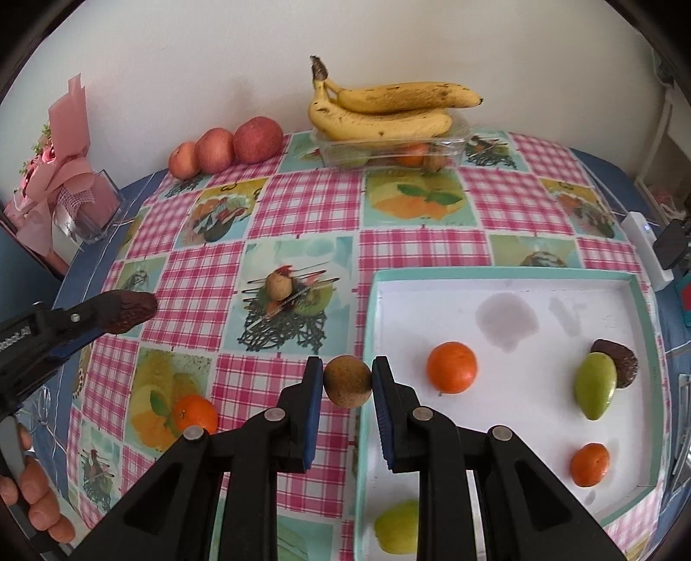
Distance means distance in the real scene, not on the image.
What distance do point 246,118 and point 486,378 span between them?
0.504 meters

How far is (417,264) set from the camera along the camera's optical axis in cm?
22.4

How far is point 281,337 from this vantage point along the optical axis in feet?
0.705

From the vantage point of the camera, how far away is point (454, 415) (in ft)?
0.530

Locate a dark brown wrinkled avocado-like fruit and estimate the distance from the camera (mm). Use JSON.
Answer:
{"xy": [134, 311], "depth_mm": 138}

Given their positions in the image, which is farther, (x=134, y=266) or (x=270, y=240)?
(x=134, y=266)

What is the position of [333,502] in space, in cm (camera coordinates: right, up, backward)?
(-0.8, -14.7, -14.6)

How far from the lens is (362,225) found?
0.250m

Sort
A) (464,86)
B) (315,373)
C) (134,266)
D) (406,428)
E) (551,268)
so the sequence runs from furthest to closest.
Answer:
(134,266) → (464,86) → (551,268) → (315,373) → (406,428)

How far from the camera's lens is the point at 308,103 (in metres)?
0.342

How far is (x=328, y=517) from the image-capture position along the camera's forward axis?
0.141m

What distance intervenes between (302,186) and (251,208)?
67 mm

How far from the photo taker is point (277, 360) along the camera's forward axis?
206 millimetres

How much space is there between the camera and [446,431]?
6.9cm

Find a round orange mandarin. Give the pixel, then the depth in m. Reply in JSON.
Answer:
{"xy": [451, 367], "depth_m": 0.153}

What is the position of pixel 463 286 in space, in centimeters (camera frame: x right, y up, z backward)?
(9.7, 0.8, -20.0)

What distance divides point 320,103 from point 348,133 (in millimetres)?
54

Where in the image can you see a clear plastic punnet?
(454,145)

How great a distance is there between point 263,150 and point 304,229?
0.591ft

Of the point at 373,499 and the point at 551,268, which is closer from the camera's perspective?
the point at 373,499

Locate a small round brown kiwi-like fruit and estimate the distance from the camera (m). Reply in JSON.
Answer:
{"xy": [348, 381], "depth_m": 0.122}

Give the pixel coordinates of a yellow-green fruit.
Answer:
[397, 527]

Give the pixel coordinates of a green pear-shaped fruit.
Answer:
(595, 391)
